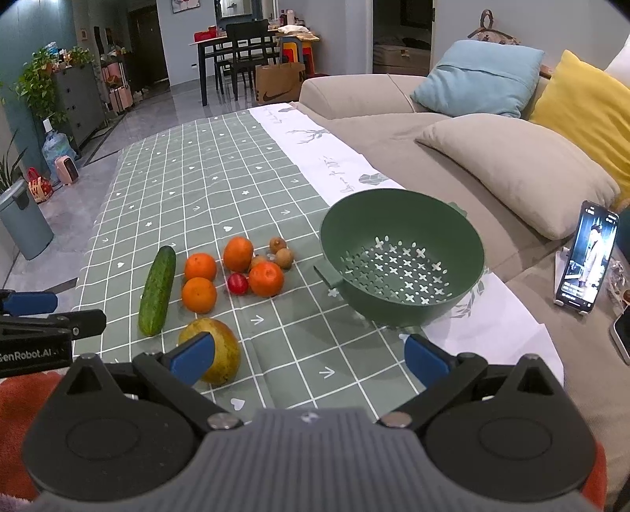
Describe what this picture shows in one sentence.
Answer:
A robot gripper faces a table with a checked green cloth holding fruit, a cucumber and a green colander, beside a beige sofa with cushions in a living room.
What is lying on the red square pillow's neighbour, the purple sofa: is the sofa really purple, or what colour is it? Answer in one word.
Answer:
Beige
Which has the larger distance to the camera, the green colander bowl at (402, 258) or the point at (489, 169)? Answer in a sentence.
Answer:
In terms of distance to the camera, between the green colander bowl at (402, 258) and the point at (489, 169) the larger belongs to the point at (489, 169).
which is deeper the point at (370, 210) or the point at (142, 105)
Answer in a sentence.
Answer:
Of the point at (370, 210) and the point at (142, 105), the more remote from the camera is the point at (142, 105).
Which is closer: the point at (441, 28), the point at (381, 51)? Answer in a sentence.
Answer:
Looking at the point at (441, 28) and the point at (381, 51), what sits nearer the lens is the point at (441, 28).
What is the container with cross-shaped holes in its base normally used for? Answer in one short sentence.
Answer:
It is used for rinsing food and draining away the water.
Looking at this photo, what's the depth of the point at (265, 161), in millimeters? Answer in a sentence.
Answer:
The range from the camera to the point at (265, 161) is 634 millimeters.
